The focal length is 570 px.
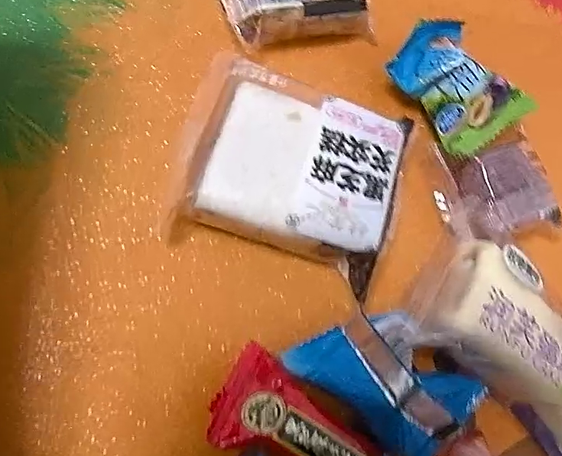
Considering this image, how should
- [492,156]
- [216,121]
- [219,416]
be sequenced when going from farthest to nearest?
[492,156], [216,121], [219,416]

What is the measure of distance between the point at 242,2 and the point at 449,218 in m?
0.12

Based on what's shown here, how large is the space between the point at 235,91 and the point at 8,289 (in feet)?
0.33

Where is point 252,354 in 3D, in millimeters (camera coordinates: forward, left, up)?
(177, 9, -40)

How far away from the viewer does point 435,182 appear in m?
0.22

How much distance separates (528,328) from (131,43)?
179mm

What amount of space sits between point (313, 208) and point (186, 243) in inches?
1.81

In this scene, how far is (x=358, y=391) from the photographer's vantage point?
17.5cm

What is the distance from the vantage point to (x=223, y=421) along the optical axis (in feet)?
0.55

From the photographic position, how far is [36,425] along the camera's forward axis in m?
0.16

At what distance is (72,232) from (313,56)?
118 mm

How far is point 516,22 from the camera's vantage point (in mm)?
274

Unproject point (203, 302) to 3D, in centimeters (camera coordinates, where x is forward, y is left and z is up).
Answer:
(19.1, 2.6, -2.5)

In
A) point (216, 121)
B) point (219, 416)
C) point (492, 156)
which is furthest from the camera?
point (492, 156)

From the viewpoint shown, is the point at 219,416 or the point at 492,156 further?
the point at 492,156

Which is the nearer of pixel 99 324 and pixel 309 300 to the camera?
pixel 99 324

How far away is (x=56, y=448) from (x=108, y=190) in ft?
0.29

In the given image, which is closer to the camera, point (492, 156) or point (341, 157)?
point (341, 157)

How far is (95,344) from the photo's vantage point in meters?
0.18

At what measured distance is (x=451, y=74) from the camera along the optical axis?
0.22 metres

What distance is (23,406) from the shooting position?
0.17 m

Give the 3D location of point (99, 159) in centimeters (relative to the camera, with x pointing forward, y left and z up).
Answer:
(19.3, 6.4, 2.6)

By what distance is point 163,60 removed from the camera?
0.21 meters
